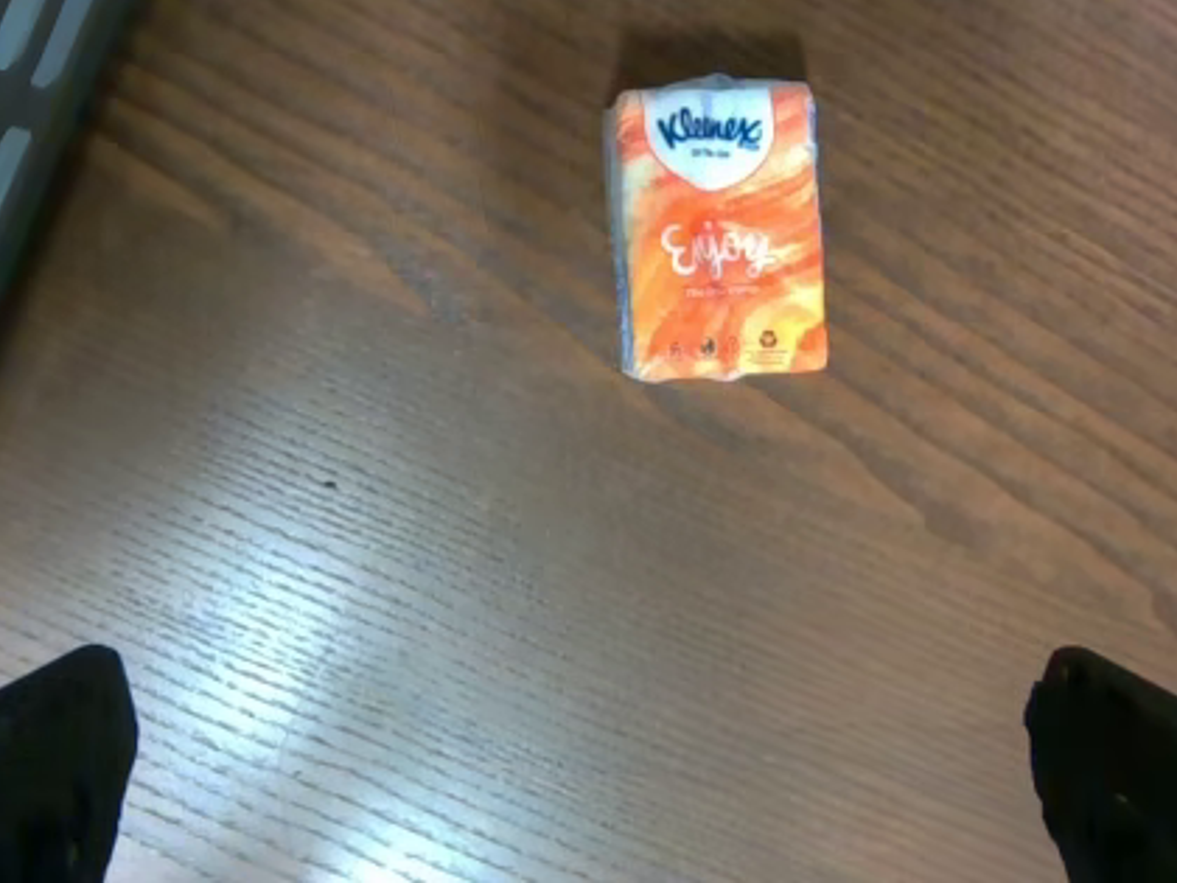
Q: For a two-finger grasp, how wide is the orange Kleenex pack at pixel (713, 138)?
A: About 54 mm
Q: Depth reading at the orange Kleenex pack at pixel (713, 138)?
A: About 229 mm
